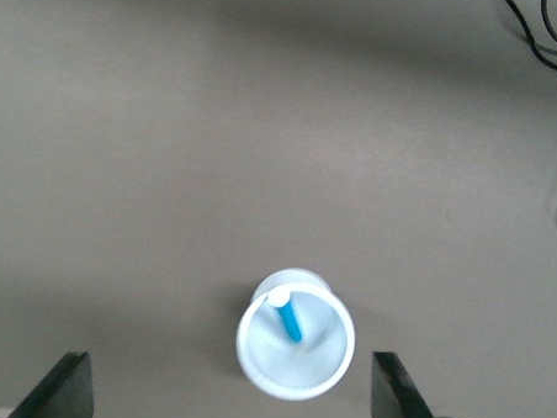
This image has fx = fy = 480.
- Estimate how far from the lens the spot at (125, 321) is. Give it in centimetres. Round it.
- About 47 centimetres.
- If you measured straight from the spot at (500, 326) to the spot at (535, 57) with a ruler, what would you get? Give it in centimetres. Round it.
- About 27 centimetres apart.
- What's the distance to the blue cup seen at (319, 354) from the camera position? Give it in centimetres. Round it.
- Close to 43 centimetres.
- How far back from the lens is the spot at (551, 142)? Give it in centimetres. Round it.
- The camera is 48 centimetres from the spot at (551, 142).
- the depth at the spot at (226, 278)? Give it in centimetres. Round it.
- Looks like 47 centimetres.
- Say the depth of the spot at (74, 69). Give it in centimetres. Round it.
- Depth: 46 centimetres.
